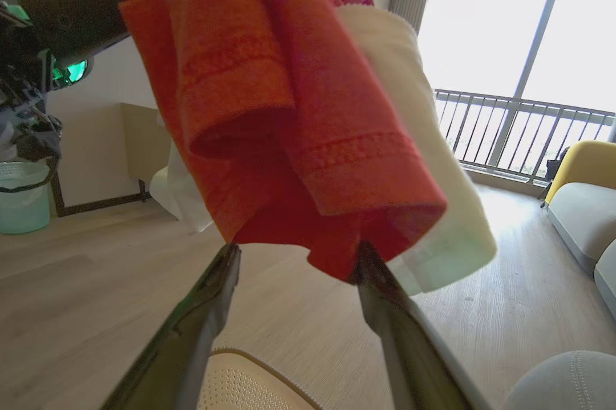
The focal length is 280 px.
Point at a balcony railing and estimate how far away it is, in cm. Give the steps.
Position in the image: (506, 132)
Opposite edges: (514, 178), (525, 99)
Size in the image = sqrt((525 - 514)^2 + (178 - 99)^2) = 80 px
Physical size: about 76.5 cm
Depth = focal length * physical size / size in the image = 280 * 76.5 / 80 = 267.8 cm
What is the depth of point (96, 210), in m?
1.309
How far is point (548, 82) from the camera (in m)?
2.548
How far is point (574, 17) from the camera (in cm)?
234.5
